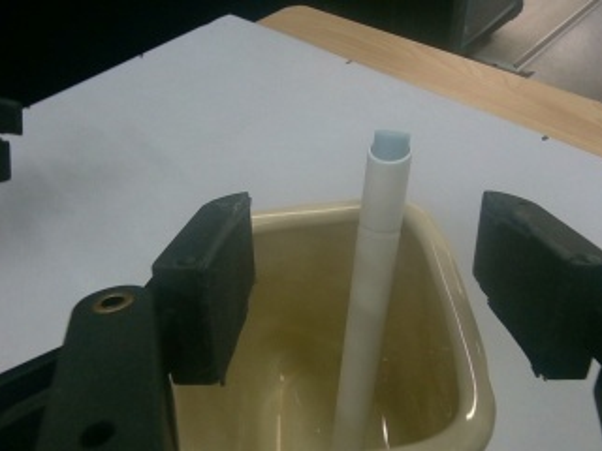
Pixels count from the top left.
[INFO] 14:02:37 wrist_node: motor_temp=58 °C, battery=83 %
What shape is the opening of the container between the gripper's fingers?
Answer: It is roughly square with rounded corners.
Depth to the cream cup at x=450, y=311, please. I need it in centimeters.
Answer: Roughly 10.1 centimeters.
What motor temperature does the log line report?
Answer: 58 °C
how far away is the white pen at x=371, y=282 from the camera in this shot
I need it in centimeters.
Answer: Roughly 12.7 centimeters.
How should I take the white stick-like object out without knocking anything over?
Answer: Grip its upper end and lift straight up.
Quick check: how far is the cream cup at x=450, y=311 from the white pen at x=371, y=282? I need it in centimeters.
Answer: Roughly 3.0 centimeters.
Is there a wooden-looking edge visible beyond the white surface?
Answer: Yes, along the top right.
